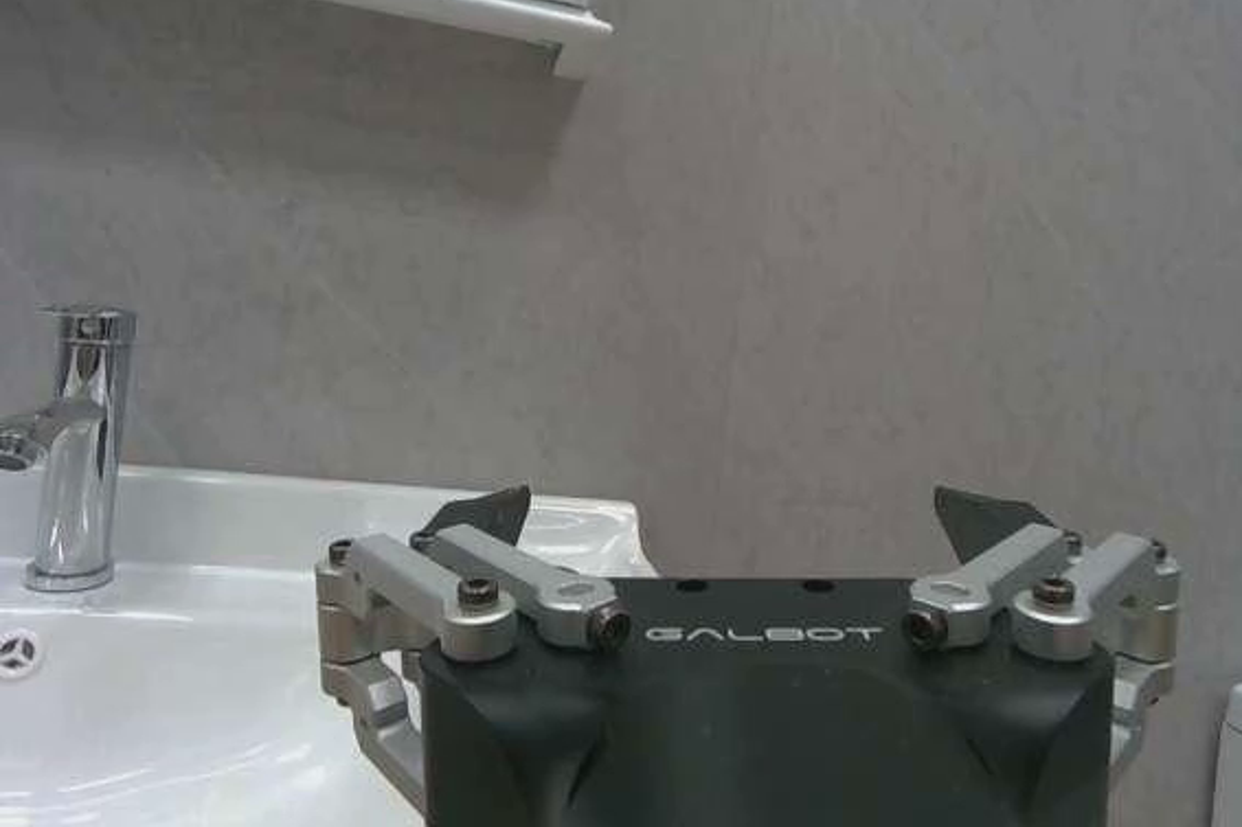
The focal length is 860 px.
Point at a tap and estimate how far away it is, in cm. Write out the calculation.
Position in the image: (71, 437)
Endpoints: (47, 591), (74, 307)
Size in the image = √((74 - 47)² + (591 - 307)²) = 285 px
Actual size ≈ 19.3 cm
Depth = focal length · actual size / size in the image = 860 · 19.3 / 285 = 58.2 cm
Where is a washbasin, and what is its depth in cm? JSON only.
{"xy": [163, 705], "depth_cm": 54.1}
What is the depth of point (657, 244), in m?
0.758
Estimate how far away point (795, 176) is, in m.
0.788
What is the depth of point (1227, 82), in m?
0.856
